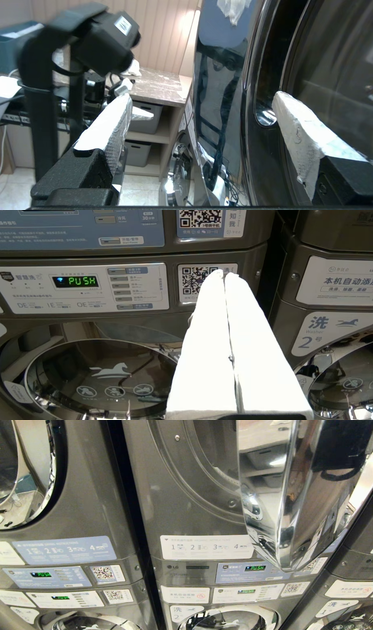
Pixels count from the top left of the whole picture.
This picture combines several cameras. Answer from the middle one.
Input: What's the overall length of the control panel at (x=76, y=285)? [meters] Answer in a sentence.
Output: From one end to the other, the control panel at (x=76, y=285) is roughly 0.282m.
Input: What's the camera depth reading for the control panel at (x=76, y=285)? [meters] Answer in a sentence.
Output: The distance from the camera to the control panel at (x=76, y=285) comes out to 0.442m.
